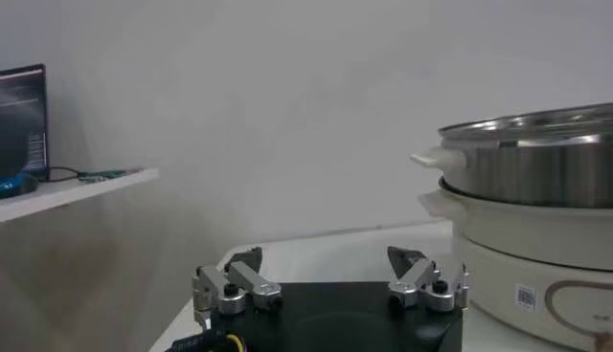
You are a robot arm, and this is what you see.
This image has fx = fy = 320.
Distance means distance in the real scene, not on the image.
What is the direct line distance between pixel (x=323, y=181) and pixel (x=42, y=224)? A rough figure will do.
A string stretched from pixel (x=323, y=181) to pixel (x=42, y=224) would measure 0.73 m.
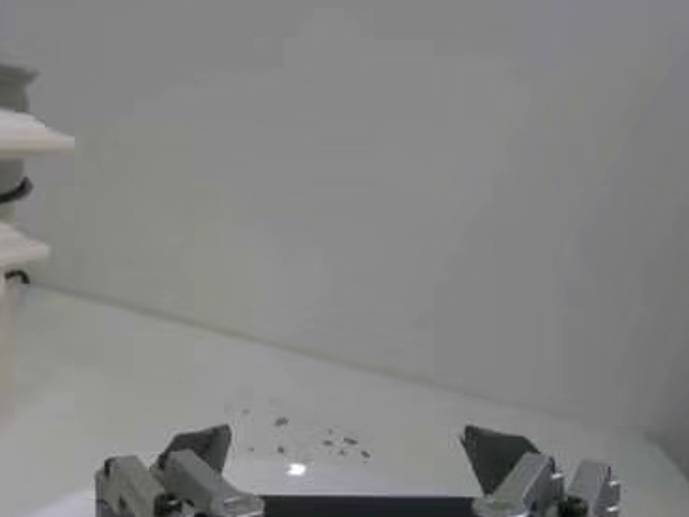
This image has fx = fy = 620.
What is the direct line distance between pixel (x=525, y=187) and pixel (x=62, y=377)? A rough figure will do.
A string stretched from pixel (x=525, y=187) to pixel (x=62, y=377) would measure 0.41 m.
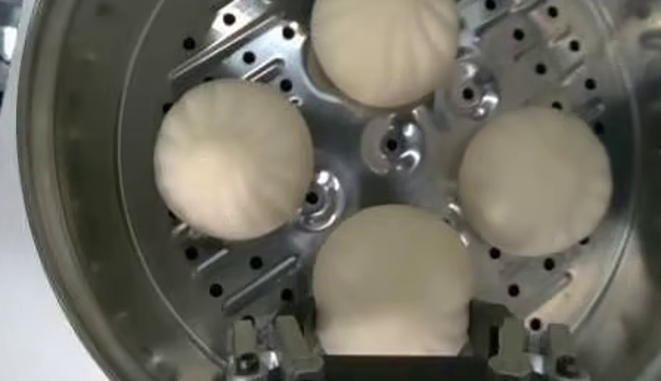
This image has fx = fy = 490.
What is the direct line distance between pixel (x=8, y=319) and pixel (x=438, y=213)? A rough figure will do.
A string stretched from pixel (x=8, y=319) to pixel (x=438, y=213) would measure 0.35 m.
